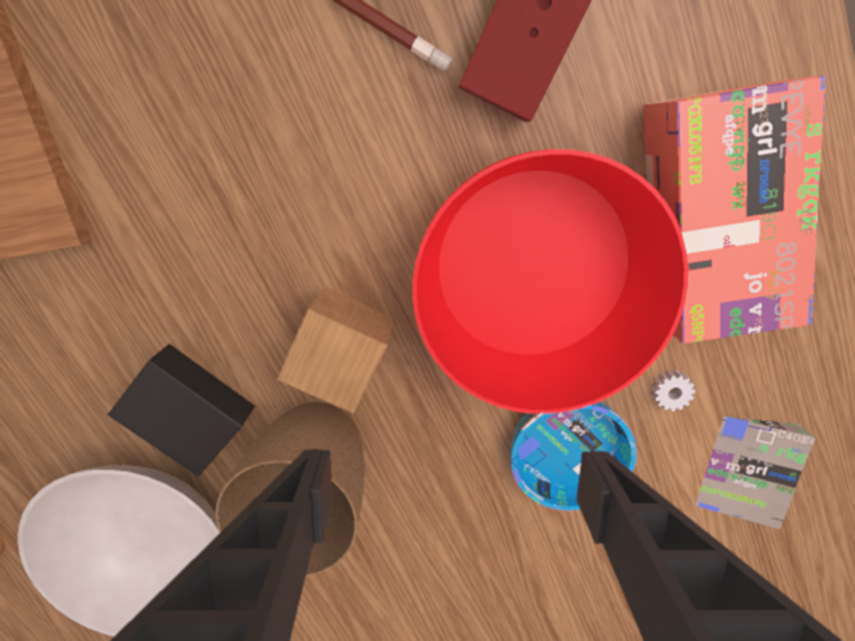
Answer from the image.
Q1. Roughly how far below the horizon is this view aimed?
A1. 71 degrees

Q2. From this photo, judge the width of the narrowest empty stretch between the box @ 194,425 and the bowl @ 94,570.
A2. 0.010m

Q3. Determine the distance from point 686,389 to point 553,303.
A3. 0.105m

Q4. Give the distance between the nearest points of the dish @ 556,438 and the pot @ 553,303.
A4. 0.021m

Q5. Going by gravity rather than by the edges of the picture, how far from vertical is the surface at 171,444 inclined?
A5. 90 degrees

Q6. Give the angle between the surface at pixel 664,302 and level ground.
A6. 84 degrees

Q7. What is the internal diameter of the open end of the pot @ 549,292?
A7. 0.139m

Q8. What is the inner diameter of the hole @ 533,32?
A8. 0.005m

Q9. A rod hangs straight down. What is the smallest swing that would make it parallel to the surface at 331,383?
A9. 90 degrees

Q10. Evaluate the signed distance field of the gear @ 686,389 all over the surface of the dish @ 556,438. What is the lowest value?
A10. 0.025m

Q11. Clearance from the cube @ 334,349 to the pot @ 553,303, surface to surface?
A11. 0.022m

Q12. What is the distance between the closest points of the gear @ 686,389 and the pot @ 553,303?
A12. 0.049m

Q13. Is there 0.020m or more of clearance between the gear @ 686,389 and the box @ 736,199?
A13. yep

